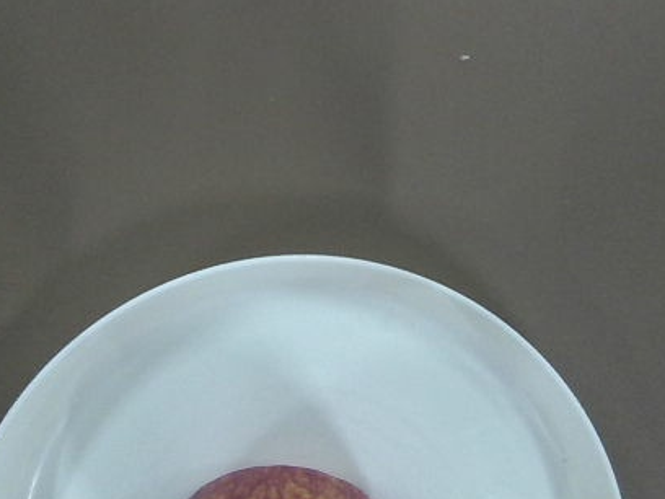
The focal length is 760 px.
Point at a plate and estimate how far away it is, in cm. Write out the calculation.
Position in the image: (351, 369)
Endpoints: (17, 400), (576, 400)
Size in the image = 576 - 17 = 559 px
True size: about 15.0 cm
Depth = focal length * true size / size in the image = 760 * 15.0 / 559 = 20.4 cm
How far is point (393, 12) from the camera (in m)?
0.224
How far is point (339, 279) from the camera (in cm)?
21.0
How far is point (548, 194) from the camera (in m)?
0.227
